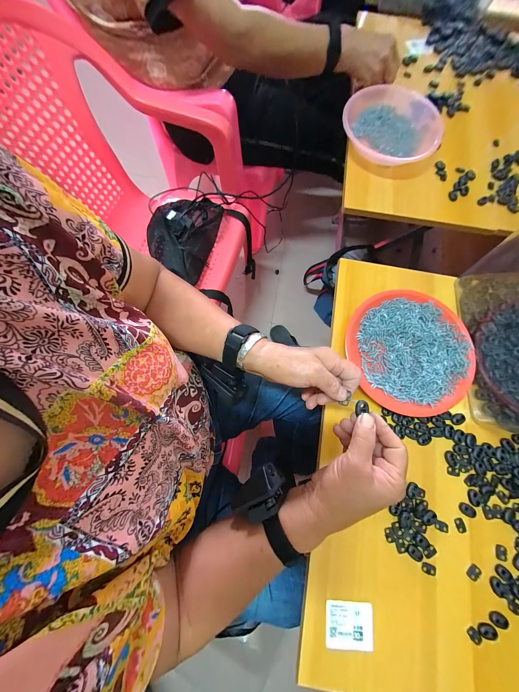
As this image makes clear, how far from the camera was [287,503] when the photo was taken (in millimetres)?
250

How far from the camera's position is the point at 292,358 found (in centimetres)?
25.9

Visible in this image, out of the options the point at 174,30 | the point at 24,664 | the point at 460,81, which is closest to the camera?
the point at 24,664

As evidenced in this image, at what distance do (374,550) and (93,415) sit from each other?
391 mm

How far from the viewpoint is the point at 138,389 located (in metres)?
0.208

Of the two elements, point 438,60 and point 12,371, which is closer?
point 12,371

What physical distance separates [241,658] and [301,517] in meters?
0.894

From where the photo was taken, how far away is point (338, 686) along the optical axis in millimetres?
277

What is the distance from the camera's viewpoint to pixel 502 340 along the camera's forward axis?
36.2cm

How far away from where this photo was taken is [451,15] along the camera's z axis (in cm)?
53.6

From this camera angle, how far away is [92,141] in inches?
19.83

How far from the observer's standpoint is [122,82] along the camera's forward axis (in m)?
0.469

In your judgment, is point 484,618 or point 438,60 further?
point 438,60

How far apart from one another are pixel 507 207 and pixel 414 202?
0.599ft

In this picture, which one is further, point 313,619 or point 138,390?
point 313,619

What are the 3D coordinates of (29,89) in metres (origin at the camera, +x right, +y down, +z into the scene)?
(-0.405, -0.453, 0.401)

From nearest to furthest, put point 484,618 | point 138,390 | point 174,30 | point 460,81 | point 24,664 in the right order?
1. point 24,664
2. point 138,390
3. point 484,618
4. point 174,30
5. point 460,81

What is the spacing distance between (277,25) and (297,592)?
3.054ft

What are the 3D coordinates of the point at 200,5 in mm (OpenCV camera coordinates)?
(-97, -561, 375)

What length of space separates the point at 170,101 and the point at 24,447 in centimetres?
68.9

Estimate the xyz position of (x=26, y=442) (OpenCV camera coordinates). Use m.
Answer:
(-0.151, 0.063, 0.148)

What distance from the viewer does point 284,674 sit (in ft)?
2.312

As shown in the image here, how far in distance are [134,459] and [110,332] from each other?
108 millimetres
